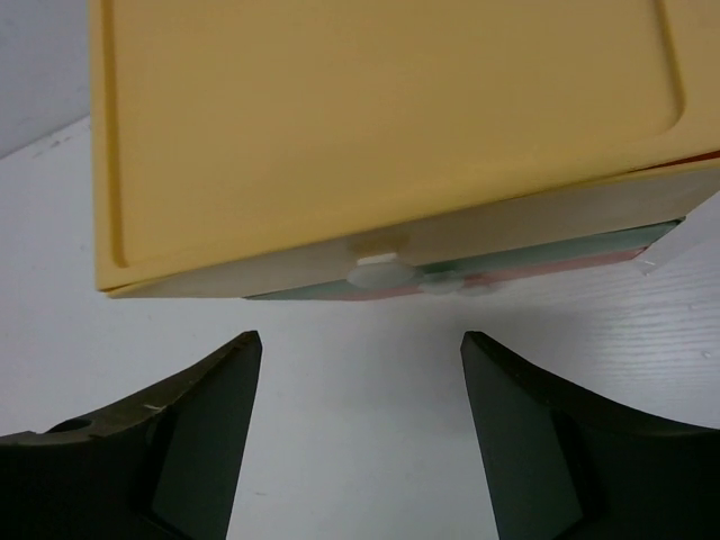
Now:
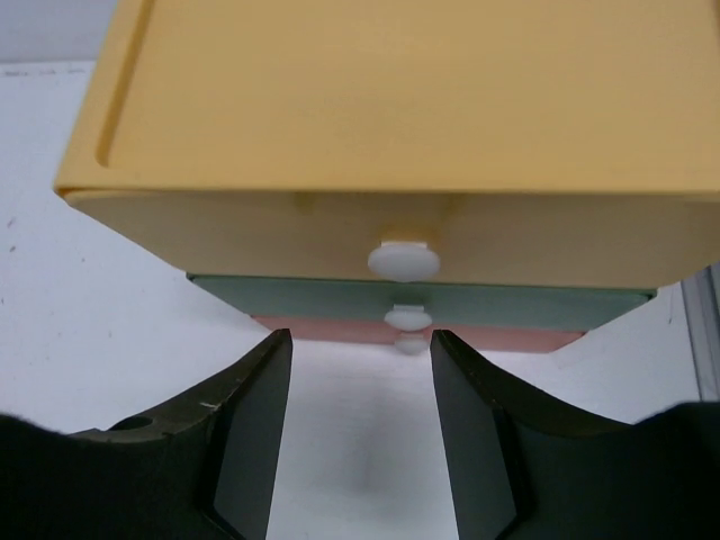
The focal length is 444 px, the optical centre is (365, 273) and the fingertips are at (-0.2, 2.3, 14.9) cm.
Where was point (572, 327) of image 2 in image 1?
[625, 248]
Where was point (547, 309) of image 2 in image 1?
[577, 249]
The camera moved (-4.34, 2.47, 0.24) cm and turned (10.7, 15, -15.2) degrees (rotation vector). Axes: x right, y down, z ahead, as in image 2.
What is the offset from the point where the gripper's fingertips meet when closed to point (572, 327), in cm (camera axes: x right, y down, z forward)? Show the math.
Match in image 1: (625, 248)
Lens distortion: small
Without the rotation = (625, 248) rotated by (-10.7, -15, 15.2) degrees = (478, 378)
Shift in x = 478 − 572 = -94 px
Pixels from centre = 478 − 365 = 113 px
Depth = (focal length × move right − pixels from centre × move ahead) / shift = (444 × (-4.34) − 113 × 0.24) / (-94) = (-1926.96 − 27.12) / (-94) = -1954.08 / (-94) = 20.8 cm
Right of the camera = (x − centre x) × depth / focal length = (572 − 365) × 20.8 / 444 = 9.7 cm
Down from the camera = (y − centre y) × depth / focal length = (327 − 273) × 20.8 / 444 = 2.5 cm
From the fingertips = (right, down, depth) − fingertips = (9.7, 2.5, 20.8) − (-0.2, 2.3, 14.9) = (9.9, 0.2, 5.9) cm
If I closed now, would that point be between the fingertips? no
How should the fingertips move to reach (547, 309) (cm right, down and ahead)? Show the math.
Match in image 1: (577, 249)
Lens distortion: small
Without the rotation = (577, 249) rotated by (-10.7, -15, 15.2) degrees = (439, 369)
Shift in x = 439 − 547 = -108 px
Pixels from centre = 439 − 365 = 74 px
Depth = (focal length × move right − pixels from centre × move ahead) / shift = (444 × (-4.34) − 74 × 0.24) / (-108) = (-1926.96 − 17.76) / (-108) = -1944.72 / (-108) = 18.0 cm
Right of the camera = (x − centre x) × depth / focal length = (547 − 365) × 18.0 / 444 = 7.4 cm
Down from the camera = (y − centre y) × depth / focal length = (309 − 273) × 18.0 / 444 = 1.5 cm
From the fingertips = (right, down, depth) − fingertips = (7.4, 1.5, 18.0) − (-0.2, 2.3, 14.9) = (7.6, -0.8, 3.1) cm
If I closed now, would that point be between the fingertips? no
